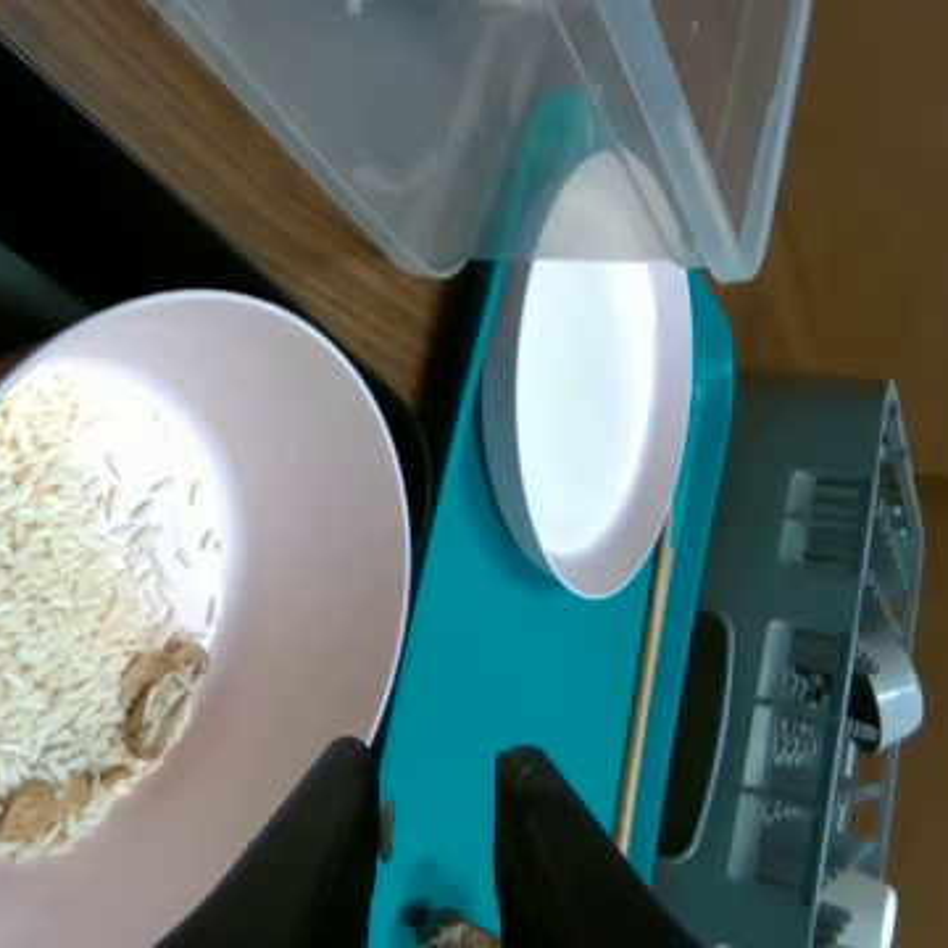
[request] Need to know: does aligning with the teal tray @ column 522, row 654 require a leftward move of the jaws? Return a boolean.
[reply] false
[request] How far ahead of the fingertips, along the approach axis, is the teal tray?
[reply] Close to 224 millimeters.
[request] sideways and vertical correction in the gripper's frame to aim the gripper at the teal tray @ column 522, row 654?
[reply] The gripper should go 36 millimeters right and 157 millimeters down.
